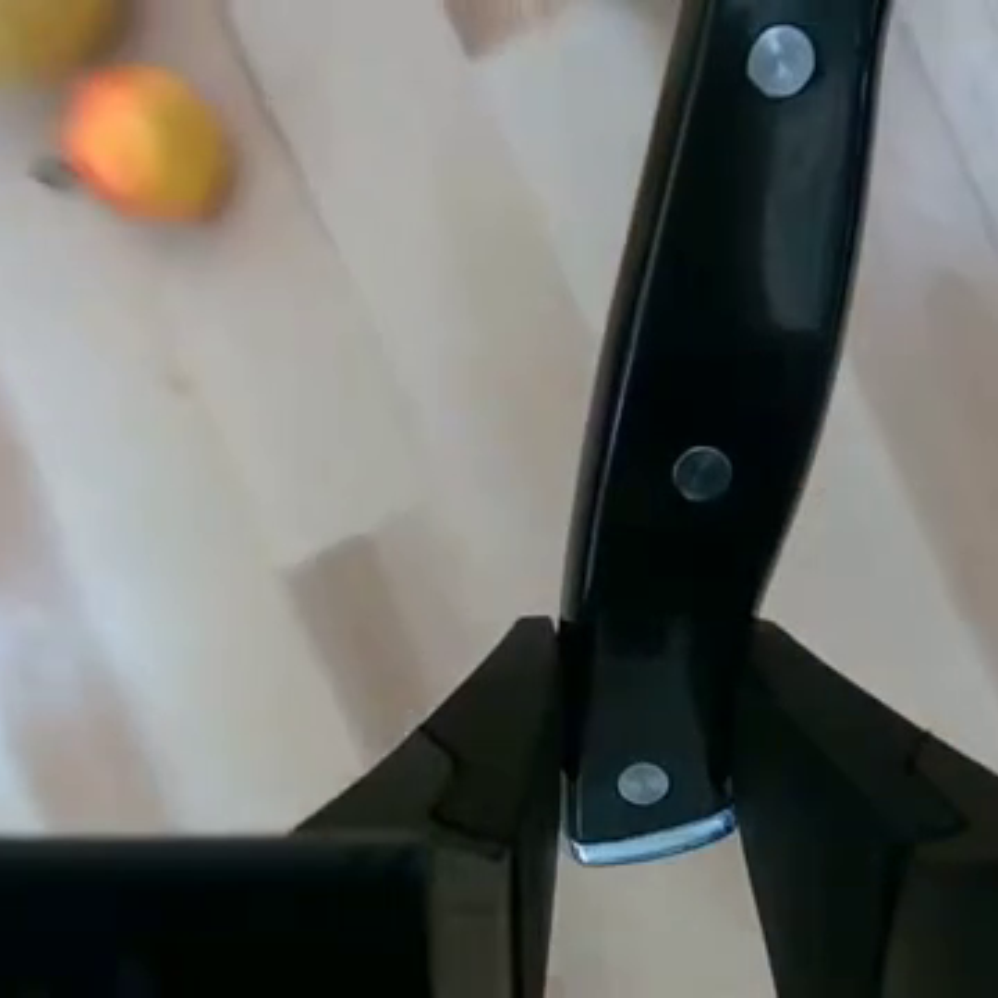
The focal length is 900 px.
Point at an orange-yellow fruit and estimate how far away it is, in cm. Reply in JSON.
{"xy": [145, 142], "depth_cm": 17.6}
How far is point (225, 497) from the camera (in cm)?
20.6
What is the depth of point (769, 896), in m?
0.082
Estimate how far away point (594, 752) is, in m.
0.096
